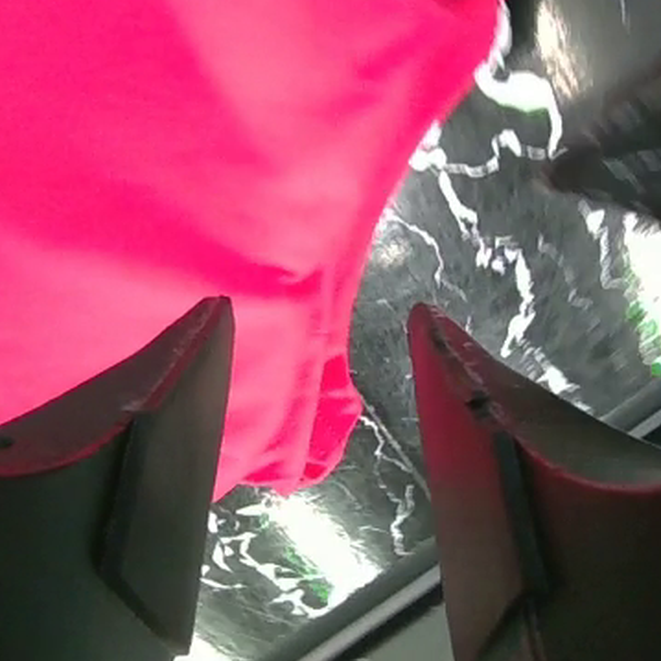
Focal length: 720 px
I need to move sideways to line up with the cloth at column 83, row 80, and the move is 7.2cm to the left.
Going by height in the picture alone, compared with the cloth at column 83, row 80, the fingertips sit lower.
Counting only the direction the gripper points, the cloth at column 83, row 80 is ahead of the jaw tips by 8.9cm.
